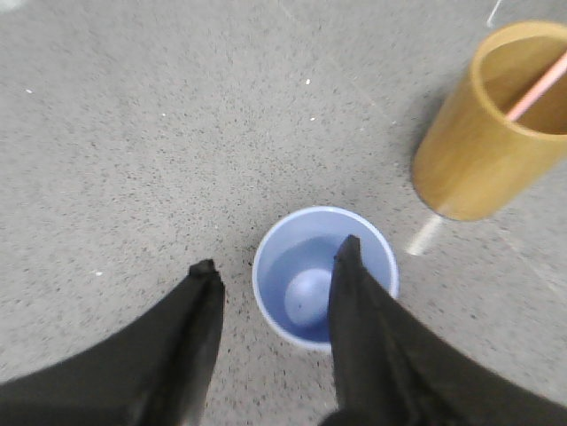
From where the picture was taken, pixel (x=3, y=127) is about 400 millimetres away.
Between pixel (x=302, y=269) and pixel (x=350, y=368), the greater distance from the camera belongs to pixel (x=302, y=269).
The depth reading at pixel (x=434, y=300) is 329 millimetres.
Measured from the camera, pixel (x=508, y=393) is 66 millimetres away.
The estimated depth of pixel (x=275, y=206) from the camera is 363 millimetres.
